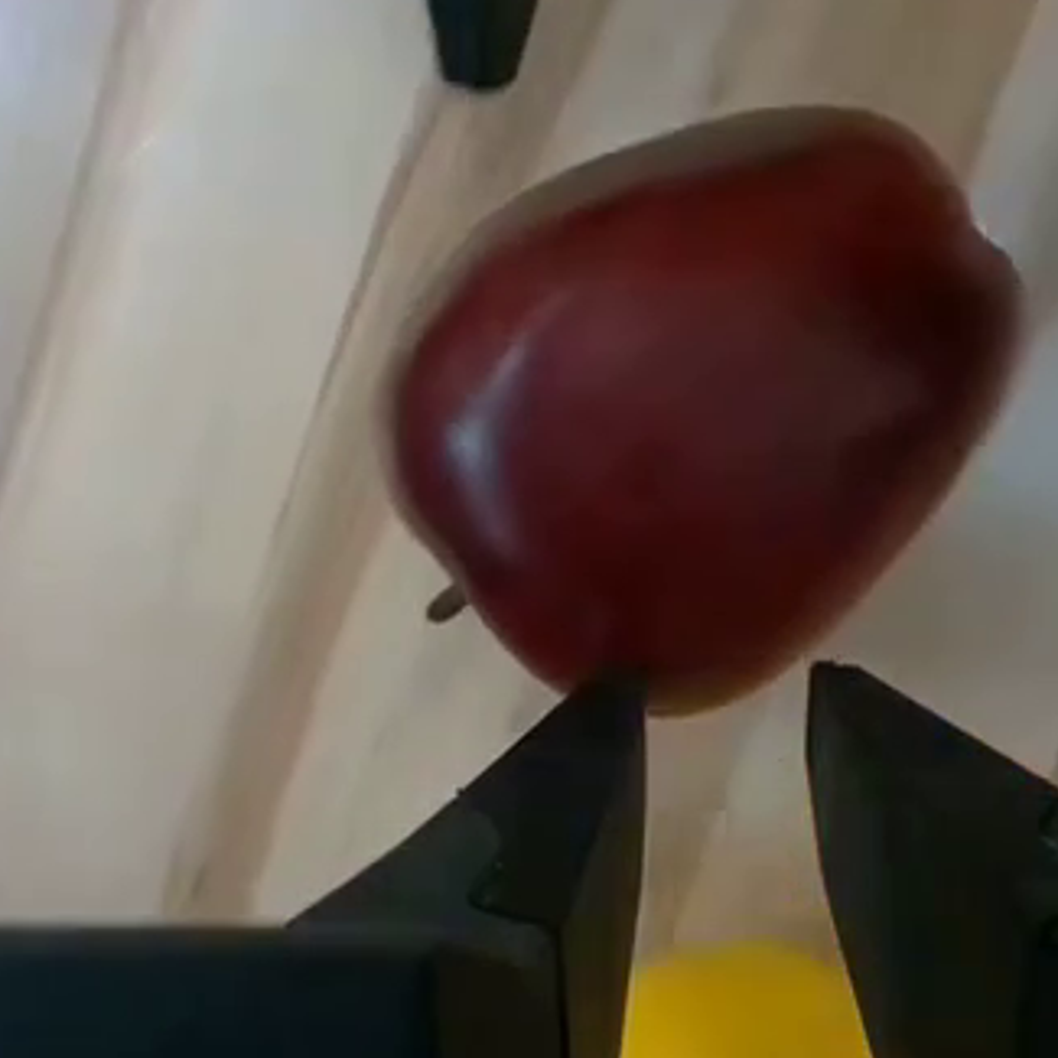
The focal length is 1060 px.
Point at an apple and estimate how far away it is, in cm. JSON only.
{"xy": [704, 362], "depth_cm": 10.4}
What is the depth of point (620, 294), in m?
0.104
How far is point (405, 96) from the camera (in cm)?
16.9
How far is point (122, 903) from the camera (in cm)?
19.0
